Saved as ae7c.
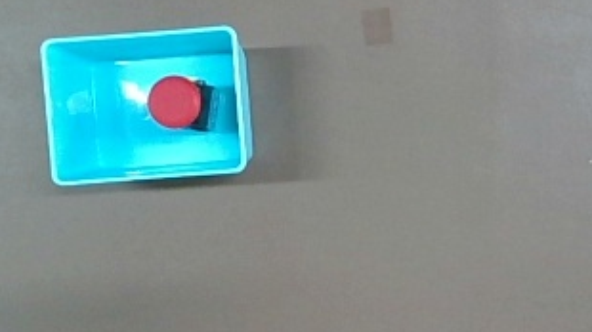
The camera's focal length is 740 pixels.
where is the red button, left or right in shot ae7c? Left
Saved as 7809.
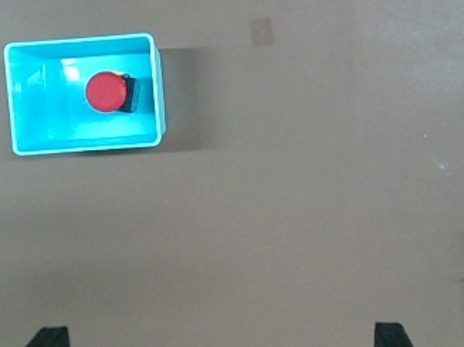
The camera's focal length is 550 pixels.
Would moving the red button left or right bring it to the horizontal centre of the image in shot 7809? Right
